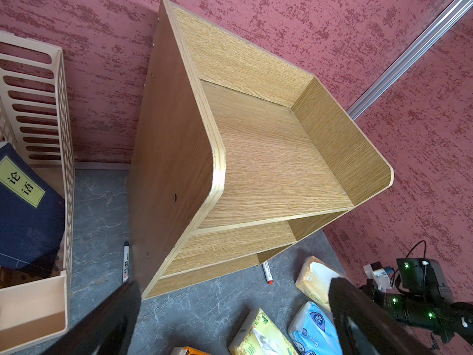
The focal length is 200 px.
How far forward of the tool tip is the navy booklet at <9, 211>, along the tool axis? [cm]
17.6 cm
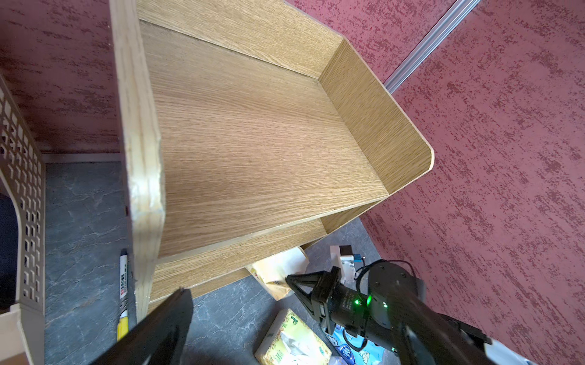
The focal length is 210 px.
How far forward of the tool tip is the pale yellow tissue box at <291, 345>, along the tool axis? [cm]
14.9 cm
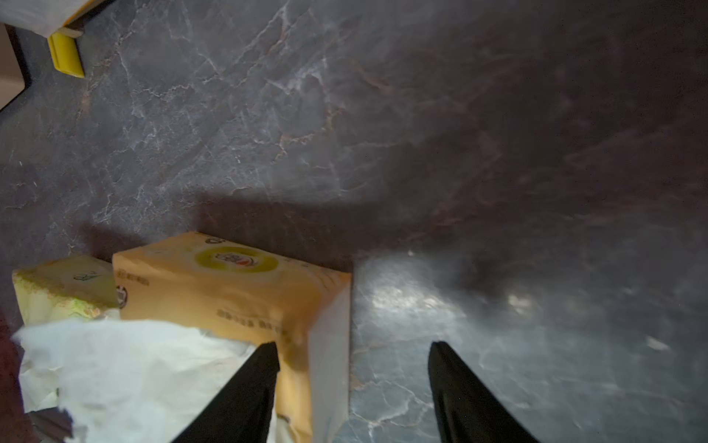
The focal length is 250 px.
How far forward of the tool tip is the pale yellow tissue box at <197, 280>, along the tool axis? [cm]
2.7 cm
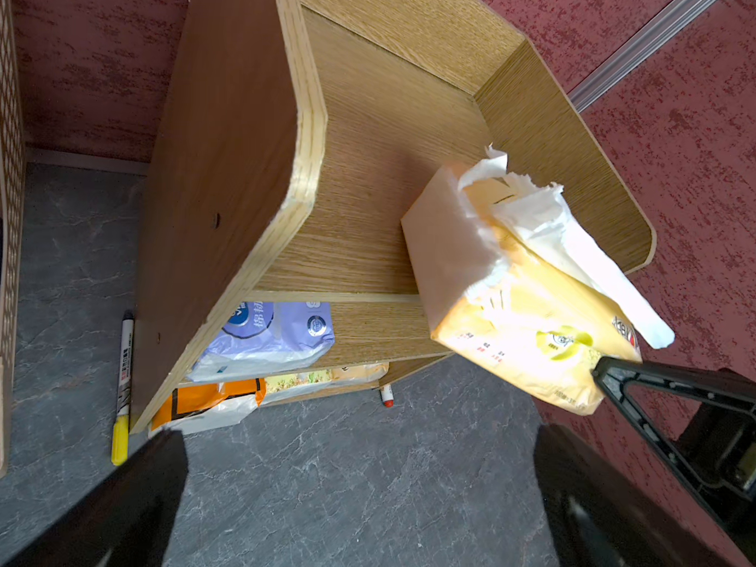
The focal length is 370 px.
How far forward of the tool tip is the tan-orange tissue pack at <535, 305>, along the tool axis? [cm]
8.5 cm
